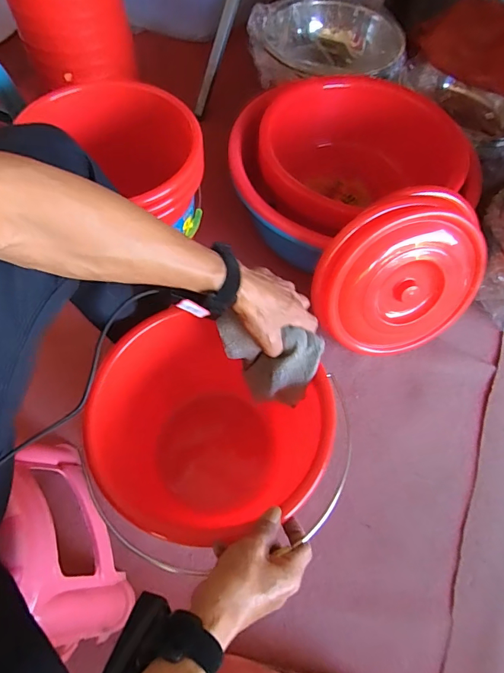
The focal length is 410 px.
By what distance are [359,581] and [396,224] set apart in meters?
0.581

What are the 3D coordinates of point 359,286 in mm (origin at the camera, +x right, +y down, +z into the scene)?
(196, -90, 741)

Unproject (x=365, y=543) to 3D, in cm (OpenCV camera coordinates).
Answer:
(18.9, 34.6, 68.0)

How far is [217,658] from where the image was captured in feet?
1.060

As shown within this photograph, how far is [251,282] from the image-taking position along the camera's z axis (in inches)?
17.60

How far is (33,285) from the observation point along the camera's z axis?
415 mm

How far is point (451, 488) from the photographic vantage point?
28.18 inches

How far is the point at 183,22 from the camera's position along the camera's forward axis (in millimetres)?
1297

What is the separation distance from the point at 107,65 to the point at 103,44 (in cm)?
4.9

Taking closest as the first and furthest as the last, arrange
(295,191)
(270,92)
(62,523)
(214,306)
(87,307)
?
(214,306), (87,307), (62,523), (295,191), (270,92)

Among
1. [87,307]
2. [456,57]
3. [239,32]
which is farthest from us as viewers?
[239,32]

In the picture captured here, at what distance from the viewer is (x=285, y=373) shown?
0.532 m

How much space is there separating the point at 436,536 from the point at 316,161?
843mm

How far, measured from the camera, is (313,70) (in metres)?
1.006

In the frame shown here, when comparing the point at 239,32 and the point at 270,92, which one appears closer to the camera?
the point at 270,92

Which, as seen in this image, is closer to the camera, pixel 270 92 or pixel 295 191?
pixel 295 191

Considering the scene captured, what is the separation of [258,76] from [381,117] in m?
0.377

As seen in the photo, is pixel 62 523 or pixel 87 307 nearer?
pixel 87 307

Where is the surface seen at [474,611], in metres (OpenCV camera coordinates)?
(0.353, 0.435, 0.646)

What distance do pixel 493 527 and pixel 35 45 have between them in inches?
57.13

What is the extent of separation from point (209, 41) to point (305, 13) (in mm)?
315

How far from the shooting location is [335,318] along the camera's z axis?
775mm

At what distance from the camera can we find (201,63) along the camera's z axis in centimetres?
133.3
